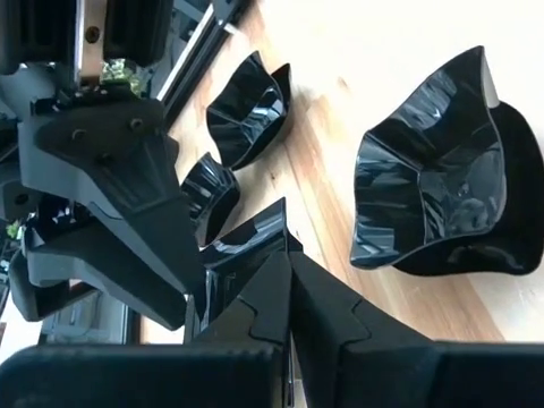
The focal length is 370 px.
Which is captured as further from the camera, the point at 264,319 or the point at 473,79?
the point at 473,79

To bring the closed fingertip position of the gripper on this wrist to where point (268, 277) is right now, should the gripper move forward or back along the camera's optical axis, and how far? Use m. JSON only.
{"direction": "back", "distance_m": 0.023}

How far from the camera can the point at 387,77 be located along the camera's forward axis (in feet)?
0.850

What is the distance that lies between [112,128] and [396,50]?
0.653 ft

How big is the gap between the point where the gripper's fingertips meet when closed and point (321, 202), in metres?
0.170

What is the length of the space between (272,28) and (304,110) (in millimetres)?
160

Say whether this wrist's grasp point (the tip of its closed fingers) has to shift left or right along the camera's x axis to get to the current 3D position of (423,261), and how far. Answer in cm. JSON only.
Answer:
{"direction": "right", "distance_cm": 6.2}

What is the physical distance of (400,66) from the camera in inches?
9.91

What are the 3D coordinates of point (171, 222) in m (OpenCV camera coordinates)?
(-0.041, 0.008, 0.149)

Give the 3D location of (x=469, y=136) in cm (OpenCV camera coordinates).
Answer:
(9.5, -3.3, 18.1)

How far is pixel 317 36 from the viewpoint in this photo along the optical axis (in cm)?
34.5

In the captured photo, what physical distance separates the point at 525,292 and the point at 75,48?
0.216 m

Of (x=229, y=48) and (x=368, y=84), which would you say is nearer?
(x=368, y=84)

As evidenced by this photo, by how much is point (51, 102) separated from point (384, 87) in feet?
0.674

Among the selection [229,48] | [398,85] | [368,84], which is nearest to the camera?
[398,85]

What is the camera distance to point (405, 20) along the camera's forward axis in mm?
261

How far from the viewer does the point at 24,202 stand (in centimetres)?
16.7

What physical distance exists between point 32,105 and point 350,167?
193 mm

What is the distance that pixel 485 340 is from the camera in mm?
167

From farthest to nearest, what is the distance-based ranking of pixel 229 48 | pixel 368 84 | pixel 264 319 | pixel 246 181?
pixel 229 48 → pixel 246 181 → pixel 368 84 → pixel 264 319

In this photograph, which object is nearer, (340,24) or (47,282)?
(47,282)

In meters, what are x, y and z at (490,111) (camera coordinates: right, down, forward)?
(0.084, -0.035, 0.144)

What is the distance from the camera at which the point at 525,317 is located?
0.519 ft

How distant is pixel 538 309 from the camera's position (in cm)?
15.6

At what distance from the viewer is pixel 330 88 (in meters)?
0.306

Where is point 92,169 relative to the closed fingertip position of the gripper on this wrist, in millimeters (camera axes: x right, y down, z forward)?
(-79, -34, 37)
